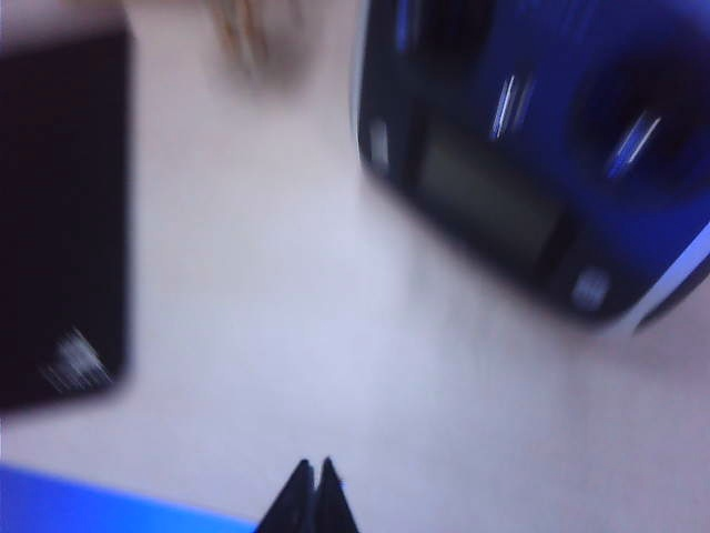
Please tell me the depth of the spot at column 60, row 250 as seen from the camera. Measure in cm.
28.8
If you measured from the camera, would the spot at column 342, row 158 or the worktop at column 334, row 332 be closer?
worktop at column 334, row 332
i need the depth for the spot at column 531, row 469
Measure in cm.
22.4
